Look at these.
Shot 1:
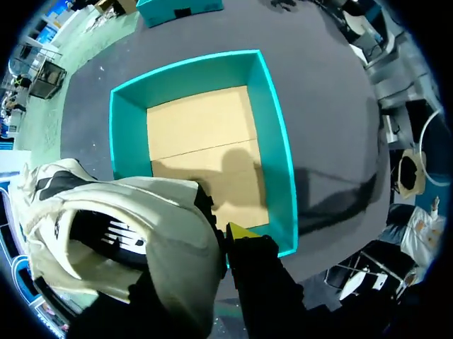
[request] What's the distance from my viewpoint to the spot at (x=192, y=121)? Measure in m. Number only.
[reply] 0.344
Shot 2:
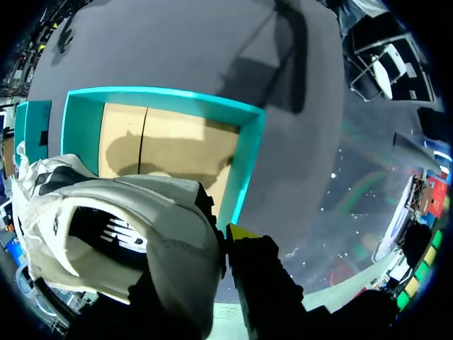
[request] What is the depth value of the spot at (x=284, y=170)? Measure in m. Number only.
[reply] 0.339
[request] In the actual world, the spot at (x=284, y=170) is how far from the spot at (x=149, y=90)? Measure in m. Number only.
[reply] 0.323
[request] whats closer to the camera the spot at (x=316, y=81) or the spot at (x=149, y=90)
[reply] spot at (x=149, y=90)
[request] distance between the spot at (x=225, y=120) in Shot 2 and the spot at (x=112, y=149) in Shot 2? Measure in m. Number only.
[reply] 0.289
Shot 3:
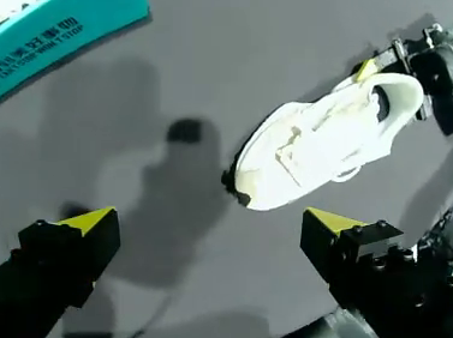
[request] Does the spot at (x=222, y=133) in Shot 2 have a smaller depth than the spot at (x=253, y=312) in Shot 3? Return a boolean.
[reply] True
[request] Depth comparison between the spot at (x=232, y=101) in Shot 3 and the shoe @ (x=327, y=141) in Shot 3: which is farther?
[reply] spot at (x=232, y=101) in Shot 3
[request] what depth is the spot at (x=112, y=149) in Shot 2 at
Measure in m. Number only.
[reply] 0.307
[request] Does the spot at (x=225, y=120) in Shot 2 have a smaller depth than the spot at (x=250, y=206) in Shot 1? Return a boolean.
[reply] True
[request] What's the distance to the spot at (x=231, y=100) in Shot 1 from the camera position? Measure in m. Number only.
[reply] 0.338
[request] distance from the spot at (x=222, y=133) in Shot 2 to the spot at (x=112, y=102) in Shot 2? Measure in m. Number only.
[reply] 0.279
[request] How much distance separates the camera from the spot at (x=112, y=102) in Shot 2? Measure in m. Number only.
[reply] 0.259
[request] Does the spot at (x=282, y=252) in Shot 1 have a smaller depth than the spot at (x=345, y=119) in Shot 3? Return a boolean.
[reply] True
